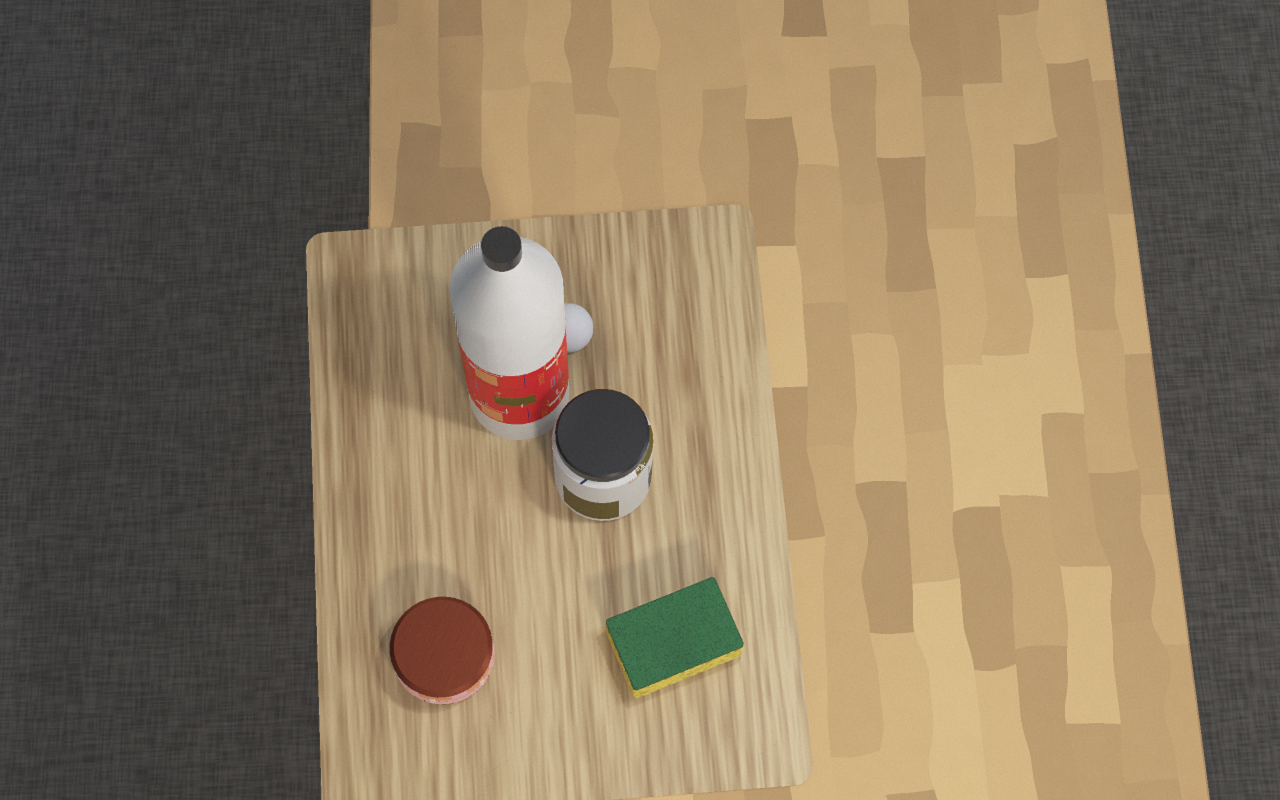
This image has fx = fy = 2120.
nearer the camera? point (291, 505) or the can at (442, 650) the can at (442, 650)
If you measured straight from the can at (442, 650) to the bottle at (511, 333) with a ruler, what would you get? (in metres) 0.29 meters
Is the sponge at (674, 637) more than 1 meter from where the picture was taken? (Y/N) Y
